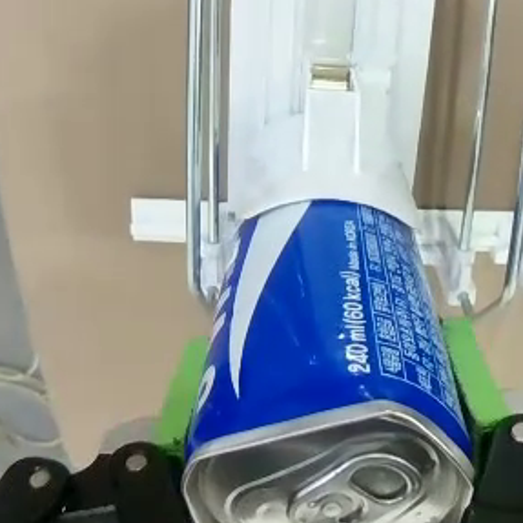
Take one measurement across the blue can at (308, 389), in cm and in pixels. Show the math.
True size ≈ 4.5 cm
Opposite edges: (199, 389), (456, 389)
Apparent size = 456 - 199 = 257 px
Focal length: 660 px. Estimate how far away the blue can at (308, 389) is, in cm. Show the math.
Distance from the camera = focal length · true size / apparent size = 660 · 4.5 / 257 = 11.6 cm
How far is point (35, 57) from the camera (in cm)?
21.4
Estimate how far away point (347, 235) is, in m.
0.14
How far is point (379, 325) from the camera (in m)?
0.12
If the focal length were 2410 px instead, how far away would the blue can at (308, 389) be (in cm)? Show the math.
Distance from the camera = focal length · true size / apparent size = 2410 · 4.5 / 257 = 42.2 cm
